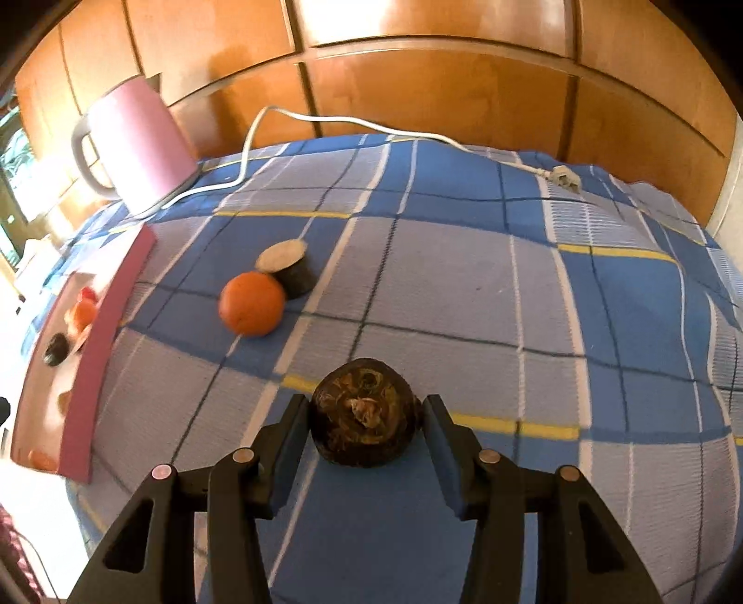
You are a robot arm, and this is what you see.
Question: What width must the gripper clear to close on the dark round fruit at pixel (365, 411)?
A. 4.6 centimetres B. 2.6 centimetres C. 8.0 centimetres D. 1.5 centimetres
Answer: A

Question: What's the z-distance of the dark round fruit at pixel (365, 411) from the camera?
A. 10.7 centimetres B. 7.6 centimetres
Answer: A

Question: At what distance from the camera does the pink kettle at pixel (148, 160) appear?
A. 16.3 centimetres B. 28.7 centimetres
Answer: B

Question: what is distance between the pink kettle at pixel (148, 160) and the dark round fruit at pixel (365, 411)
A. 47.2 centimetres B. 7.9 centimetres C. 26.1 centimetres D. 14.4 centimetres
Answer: A

